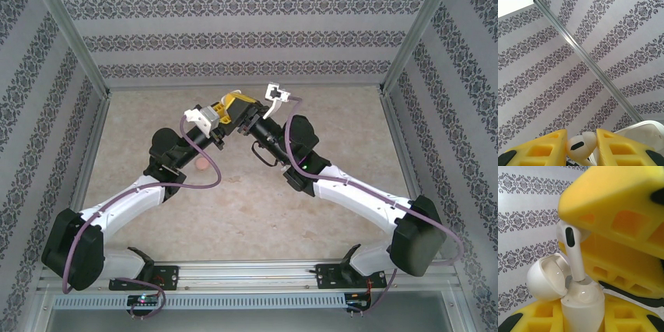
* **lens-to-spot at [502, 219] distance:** 47.6cm
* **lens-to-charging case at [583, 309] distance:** 5.7cm
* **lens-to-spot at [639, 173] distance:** 3.4cm
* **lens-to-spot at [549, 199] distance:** 61.3cm
